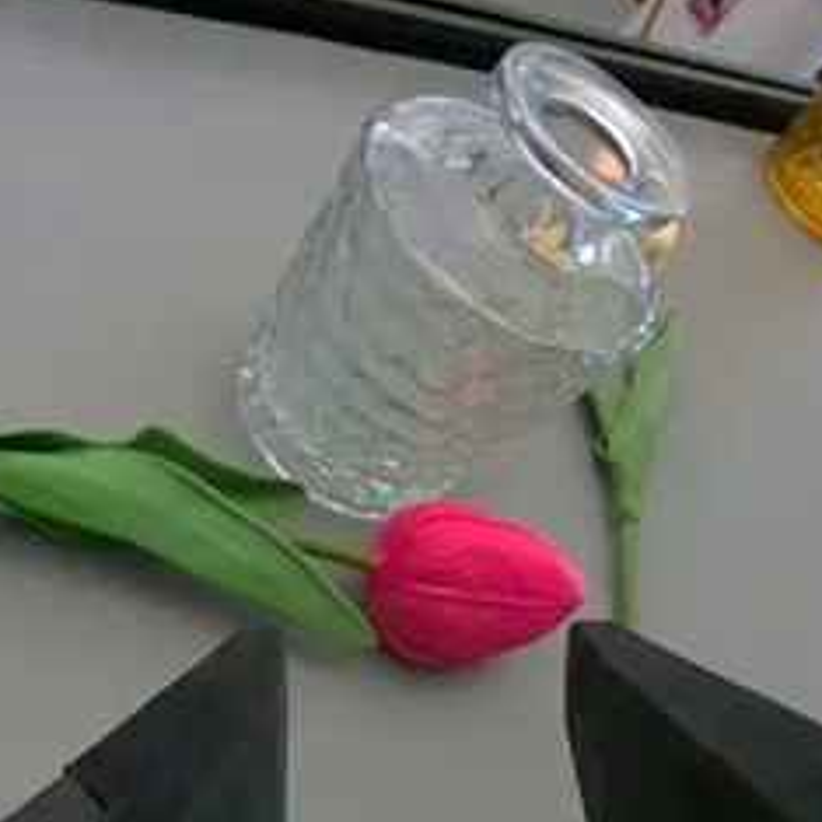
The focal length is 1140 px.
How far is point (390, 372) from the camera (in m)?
0.235
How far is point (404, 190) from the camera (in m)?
0.220
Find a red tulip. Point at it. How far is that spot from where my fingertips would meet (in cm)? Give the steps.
Where the fingertips would meet: pixel (418, 685), depth ≈ 11.0 cm
Red tulip: pixel (477, 585), depth ≈ 24.2 cm
Forward = object depth - fingertip depth = 24.2 - 11.0 = 13.2 cm
Right of the fingertips ≈ 2.5 cm
Down from the fingertips ≈ 0.2 cm
Distance = sqrt(forward^2 + right^2 + down^2) = sqrt(13.2^2 + 2.5^2 + 0.2^2) = 13.4 cm
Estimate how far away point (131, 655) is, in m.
0.217
